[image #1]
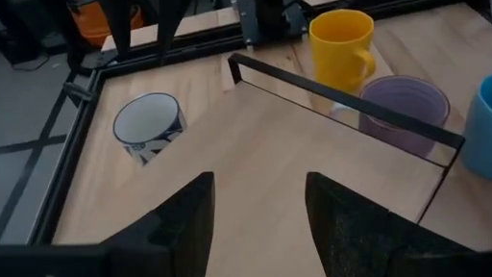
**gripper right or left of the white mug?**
Right.

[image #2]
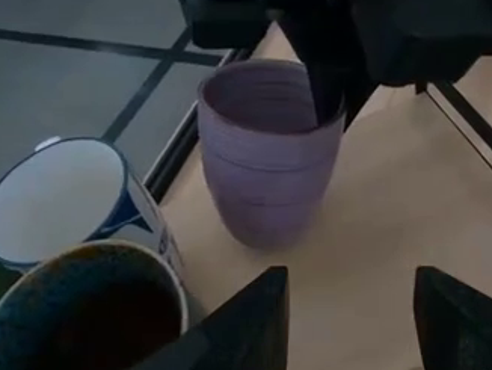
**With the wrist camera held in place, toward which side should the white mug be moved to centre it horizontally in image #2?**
Right.

